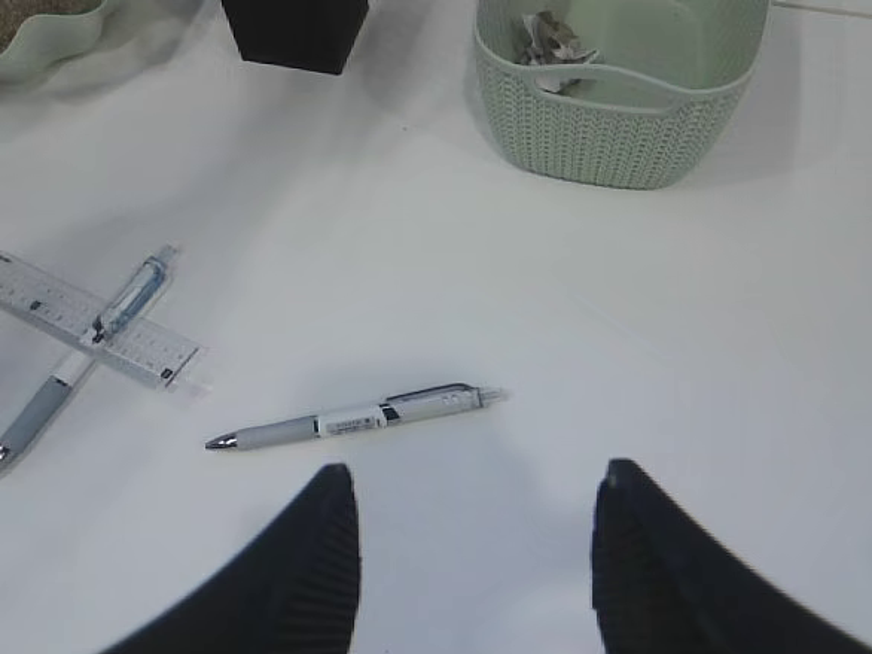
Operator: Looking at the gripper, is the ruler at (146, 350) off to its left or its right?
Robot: Left.
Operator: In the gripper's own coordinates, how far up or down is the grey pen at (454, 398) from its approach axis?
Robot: 0.112 meters down.
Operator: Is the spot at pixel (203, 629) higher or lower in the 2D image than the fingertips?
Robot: Lower.
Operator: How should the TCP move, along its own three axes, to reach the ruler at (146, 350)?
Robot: 0.170 meters left, 0.100 meters down, 0.259 meters forward.
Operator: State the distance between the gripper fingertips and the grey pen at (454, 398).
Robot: 0.250 meters.
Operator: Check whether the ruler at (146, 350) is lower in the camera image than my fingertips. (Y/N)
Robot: N.
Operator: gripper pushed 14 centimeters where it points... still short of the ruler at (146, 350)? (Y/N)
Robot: Y.
